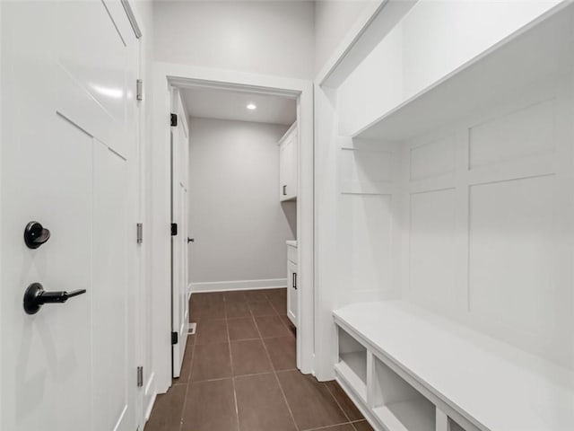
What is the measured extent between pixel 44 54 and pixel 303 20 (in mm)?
1869

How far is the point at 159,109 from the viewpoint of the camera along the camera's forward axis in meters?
1.79

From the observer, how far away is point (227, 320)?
3059 mm

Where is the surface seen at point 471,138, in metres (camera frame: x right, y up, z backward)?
(1.03, 0.43, -1.58)

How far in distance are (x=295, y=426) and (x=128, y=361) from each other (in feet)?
2.97

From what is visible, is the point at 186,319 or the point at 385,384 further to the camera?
the point at 186,319

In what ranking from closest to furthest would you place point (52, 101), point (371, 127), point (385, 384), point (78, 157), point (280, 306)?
1. point (52, 101)
2. point (78, 157)
3. point (385, 384)
4. point (371, 127)
5. point (280, 306)

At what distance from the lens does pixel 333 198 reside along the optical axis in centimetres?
193

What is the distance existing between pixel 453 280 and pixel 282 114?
10.7 ft

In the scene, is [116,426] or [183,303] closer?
[116,426]

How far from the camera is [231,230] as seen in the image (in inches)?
173

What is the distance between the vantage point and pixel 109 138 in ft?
3.61

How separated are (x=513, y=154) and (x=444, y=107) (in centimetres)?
40

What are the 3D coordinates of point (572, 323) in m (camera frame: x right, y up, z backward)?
(1.12, -0.42, -1.11)

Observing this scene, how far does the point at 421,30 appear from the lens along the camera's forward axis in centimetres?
180

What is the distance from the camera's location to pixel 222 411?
161cm

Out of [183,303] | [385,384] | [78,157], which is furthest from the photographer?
[183,303]

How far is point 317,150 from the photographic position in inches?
76.2

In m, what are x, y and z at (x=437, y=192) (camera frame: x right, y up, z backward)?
(0.96, 0.15, -1.80)

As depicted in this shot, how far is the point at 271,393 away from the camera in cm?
177

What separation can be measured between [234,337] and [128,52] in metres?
2.30

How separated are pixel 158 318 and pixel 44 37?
1.56m

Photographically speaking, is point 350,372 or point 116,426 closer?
point 116,426
